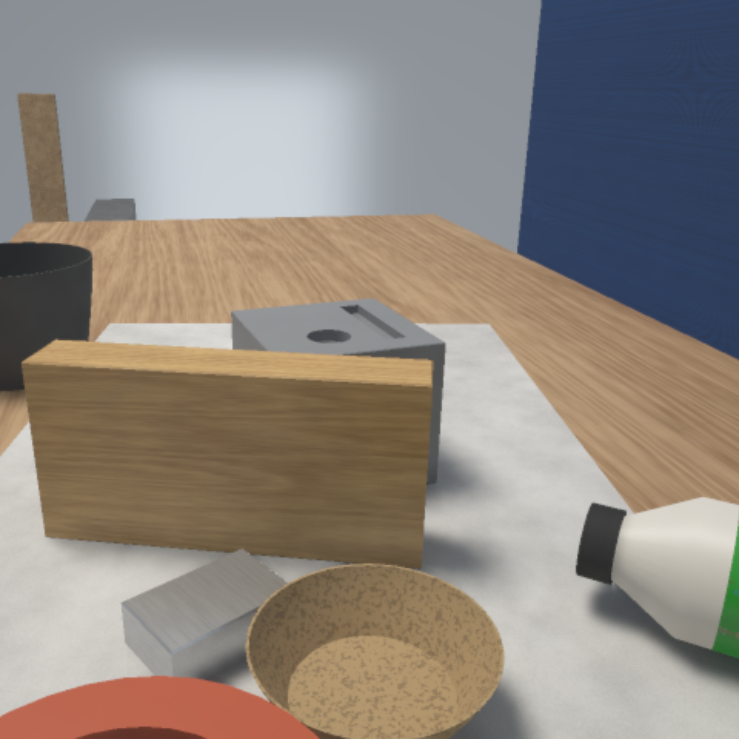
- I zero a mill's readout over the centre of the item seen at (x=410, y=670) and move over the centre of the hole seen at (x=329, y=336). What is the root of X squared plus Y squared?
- 17 cm
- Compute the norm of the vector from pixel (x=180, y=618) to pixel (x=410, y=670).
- 8 cm
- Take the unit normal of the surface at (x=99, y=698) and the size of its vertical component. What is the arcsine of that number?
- 90°
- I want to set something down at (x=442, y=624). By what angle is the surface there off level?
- 60°
